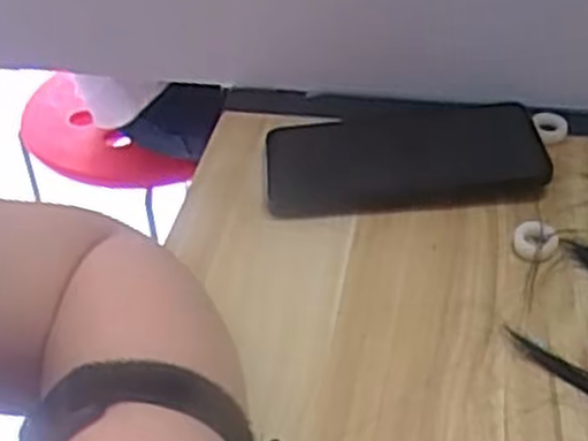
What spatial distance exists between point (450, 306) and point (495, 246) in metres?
0.052

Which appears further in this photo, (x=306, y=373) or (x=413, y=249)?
(x=413, y=249)

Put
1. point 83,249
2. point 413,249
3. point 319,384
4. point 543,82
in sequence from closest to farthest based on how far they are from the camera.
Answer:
point 83,249, point 319,384, point 413,249, point 543,82

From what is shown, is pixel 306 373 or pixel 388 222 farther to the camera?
pixel 388 222

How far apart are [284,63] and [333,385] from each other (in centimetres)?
24.0

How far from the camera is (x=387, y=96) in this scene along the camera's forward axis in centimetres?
57.2

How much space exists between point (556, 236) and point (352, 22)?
0.546ft

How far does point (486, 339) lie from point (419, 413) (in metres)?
0.055

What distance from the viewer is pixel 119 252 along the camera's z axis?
338mm

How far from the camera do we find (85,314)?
32.9cm

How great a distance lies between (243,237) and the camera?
18.93 inches

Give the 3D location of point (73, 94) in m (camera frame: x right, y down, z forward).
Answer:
(-0.273, -0.157, 1.123)

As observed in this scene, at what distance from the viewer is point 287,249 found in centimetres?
47.2

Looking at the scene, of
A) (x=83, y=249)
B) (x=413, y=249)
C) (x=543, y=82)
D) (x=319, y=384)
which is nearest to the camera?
(x=83, y=249)

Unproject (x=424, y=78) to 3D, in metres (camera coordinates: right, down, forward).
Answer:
(0.082, -0.089, 0.543)

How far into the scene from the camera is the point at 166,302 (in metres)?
0.337

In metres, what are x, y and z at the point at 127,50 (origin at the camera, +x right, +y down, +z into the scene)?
(-0.110, -0.113, 0.590)

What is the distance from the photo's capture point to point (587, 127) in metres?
0.528

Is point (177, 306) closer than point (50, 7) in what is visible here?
Yes

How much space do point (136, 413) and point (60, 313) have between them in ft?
0.294

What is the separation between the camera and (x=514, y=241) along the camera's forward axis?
455mm

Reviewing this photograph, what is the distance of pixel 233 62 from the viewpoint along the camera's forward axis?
0.577 m
